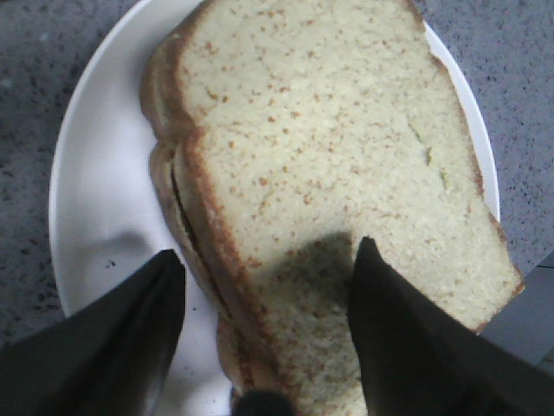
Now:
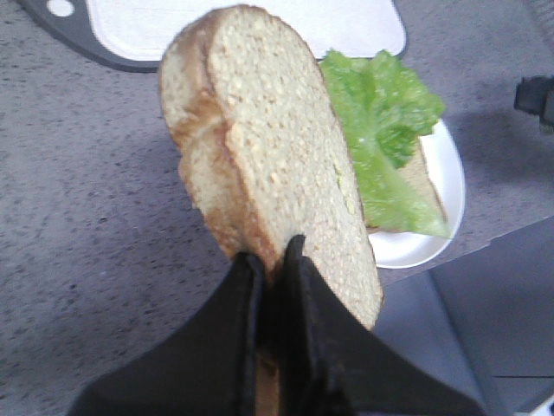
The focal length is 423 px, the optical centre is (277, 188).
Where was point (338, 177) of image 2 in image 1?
moved
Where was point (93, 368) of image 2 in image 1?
out of view
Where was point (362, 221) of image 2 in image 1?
moved
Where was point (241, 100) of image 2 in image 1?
moved
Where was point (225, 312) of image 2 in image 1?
on the gripper
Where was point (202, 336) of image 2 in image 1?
on the gripper
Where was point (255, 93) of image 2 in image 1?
moved
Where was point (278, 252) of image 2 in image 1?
moved
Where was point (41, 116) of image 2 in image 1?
out of view
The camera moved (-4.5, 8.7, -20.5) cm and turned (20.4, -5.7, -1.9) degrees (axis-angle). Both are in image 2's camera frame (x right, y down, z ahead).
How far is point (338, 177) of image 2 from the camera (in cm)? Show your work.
Same point in image 1: it moved, so can't triangulate
Depth ≈ 17.8 cm
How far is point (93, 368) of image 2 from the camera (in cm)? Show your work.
Same point in image 1: out of view, so can't triangulate
Depth ≈ 22.9 cm
